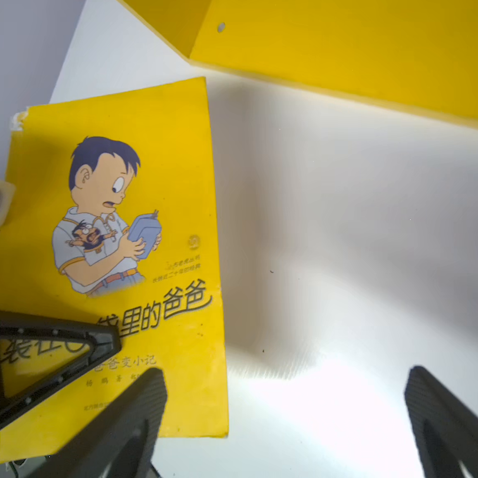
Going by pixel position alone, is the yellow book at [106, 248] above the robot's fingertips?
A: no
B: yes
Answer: B
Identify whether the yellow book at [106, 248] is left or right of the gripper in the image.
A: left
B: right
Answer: A
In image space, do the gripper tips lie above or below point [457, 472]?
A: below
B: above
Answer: B
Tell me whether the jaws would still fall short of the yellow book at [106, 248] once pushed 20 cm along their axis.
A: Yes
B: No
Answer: B
